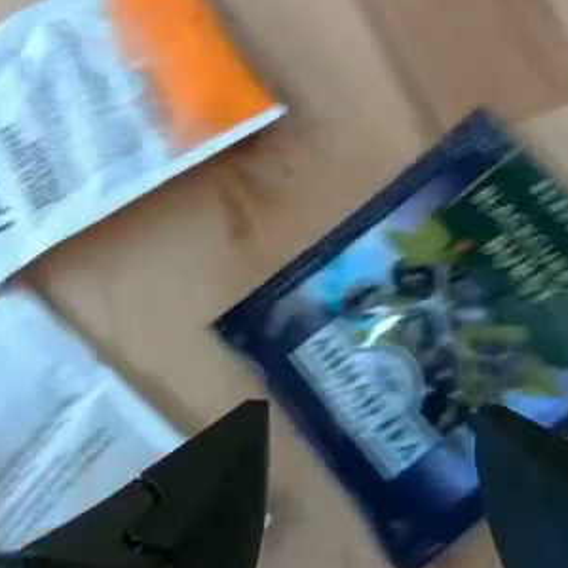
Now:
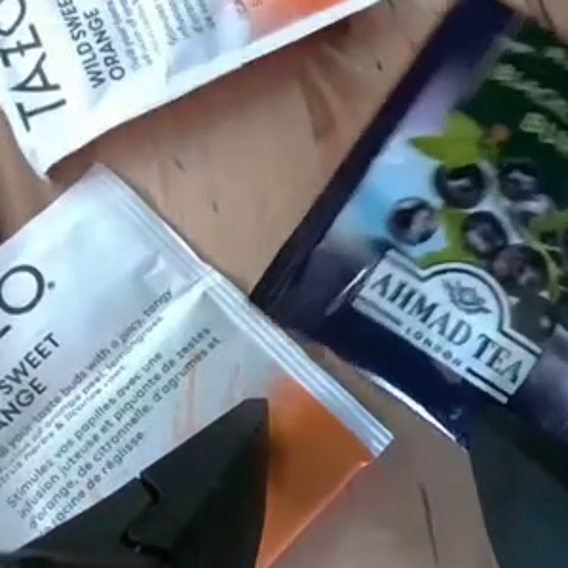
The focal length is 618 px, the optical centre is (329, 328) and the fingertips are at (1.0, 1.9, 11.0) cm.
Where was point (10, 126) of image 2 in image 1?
out of view
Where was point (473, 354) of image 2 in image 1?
[378, 426]
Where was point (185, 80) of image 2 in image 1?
[115, 198]
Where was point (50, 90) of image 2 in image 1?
out of view
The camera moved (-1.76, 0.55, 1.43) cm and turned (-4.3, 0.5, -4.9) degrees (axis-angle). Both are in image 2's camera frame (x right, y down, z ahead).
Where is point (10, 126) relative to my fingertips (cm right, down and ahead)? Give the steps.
Same point in image 1: out of view, so can't triangulate
Depth by eye ≈ 12.7 cm
Right of the camera = (x − centre x) × depth / focal length = (10 − 329) × 12.7 / 618 = -6.6 cm
Down from the camera = (y − centre y) × depth / focal length = (126 − 328) × 12.7 / 618 = -4.2 cm
Offset = (right, down, depth) − fingertips = (-6.6, -4.2, 12.7) − (1.0, 1.9, 11.0) = (-7.6, -6.1, 1.7) cm
Is that point where the fingertips would close? no
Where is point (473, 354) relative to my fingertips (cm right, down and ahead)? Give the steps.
Same point in image 1: (378, 426)
Lens distortion: small
Without the rotation = (378, 426) rotated by (4.3, -0.5, 4.9) degrees = (366, 382)
Parallax in x = 366 − 473 = -107 px
Pixels from centre = 366 − 329 = 37 px
Depth = (focal length × move right − pixels from centre × move ahead) / parallax = (618 × (-1.76) − 37 × 1.43) / (-107) = (-1087.68 − 52.91) / (-107) = -1140.59 / (-107) = 10.7 cm
Right of the camera = (x − centre x) × depth / focal length = (473 − 329) × 10.7 / 618 = 2.5 cm
Down from the camera = (y − centre y) × depth / focal length = (354 − 328) × 10.7 / 618 = 0.5 cm
Offset = (right, down, depth) − fingertips = (2.5, 0.5, 10.7) − (1.0, 1.9, 11.0) = (1.5, -1.4, -0.3) cm
Is that point where the fingertips would close? maybe
